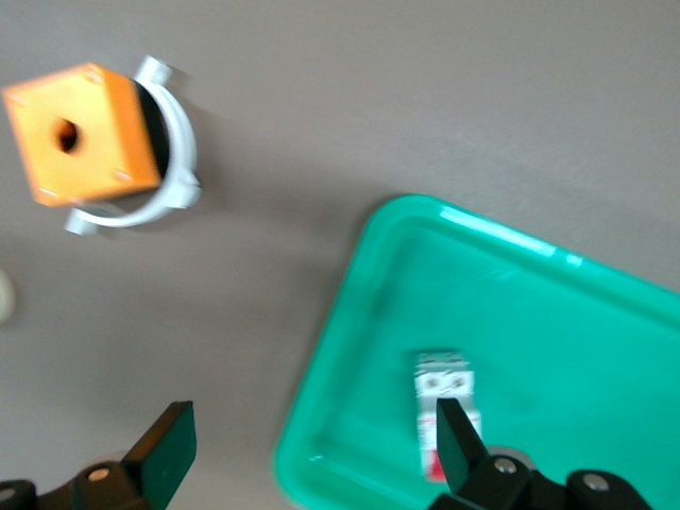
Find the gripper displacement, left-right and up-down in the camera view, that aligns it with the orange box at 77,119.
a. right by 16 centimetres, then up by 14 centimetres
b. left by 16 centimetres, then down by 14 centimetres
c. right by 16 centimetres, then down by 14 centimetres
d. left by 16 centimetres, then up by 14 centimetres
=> d. left by 16 centimetres, then up by 14 centimetres
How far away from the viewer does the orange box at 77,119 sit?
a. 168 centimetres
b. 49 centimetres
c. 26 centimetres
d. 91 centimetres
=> c. 26 centimetres
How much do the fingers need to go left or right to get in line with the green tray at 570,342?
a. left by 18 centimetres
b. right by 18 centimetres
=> b. right by 18 centimetres
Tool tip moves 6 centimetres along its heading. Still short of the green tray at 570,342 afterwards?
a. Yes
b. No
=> a. Yes
